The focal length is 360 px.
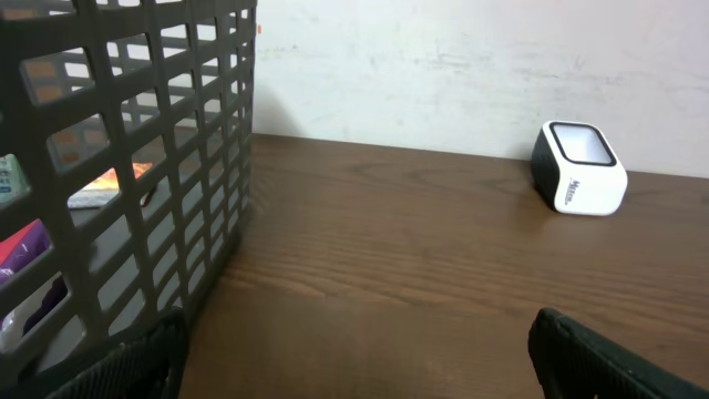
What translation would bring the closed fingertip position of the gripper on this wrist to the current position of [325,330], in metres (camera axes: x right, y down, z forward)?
(-0.025, 0.071, 0.193)

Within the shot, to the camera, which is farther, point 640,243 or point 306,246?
point 640,243

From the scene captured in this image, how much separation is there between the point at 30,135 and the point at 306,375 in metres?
0.22

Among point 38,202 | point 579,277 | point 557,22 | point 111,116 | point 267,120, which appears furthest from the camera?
point 267,120

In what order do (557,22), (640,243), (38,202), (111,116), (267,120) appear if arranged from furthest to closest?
(267,120) > (557,22) > (640,243) > (111,116) > (38,202)

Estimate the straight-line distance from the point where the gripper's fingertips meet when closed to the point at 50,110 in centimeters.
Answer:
11.4

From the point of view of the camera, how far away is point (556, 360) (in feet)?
0.27

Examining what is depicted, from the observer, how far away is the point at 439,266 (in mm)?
362

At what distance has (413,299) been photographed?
1.059 ft

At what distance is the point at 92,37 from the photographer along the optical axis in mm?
121

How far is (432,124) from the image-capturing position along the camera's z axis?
1.929 ft

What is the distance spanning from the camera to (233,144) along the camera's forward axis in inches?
11.58

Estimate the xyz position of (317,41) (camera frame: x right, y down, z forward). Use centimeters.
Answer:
(-5.9, -23.4, 53.1)

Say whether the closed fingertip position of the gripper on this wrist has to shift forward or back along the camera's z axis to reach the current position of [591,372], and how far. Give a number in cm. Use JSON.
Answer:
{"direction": "back", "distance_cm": 2.4}

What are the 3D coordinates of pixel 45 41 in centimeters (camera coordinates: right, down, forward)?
(-9.2, -4.7, 10.5)

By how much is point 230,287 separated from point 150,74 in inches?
8.25

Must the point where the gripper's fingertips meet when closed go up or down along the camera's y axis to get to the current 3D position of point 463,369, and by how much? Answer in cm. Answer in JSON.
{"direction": "down", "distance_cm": 9.3}

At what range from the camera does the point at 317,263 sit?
0.35 metres

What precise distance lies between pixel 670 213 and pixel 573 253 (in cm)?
21.5

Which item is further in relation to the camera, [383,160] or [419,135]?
[419,135]

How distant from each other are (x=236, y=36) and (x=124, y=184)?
0.15 metres

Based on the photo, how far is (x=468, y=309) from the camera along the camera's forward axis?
1.041 feet

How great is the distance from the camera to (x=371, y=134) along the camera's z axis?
1.980ft

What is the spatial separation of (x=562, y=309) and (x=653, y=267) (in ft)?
0.49

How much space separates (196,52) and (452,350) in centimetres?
27.1

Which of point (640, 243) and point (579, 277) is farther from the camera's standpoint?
point (640, 243)

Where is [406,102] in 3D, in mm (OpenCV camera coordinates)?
(77, -155, 571)
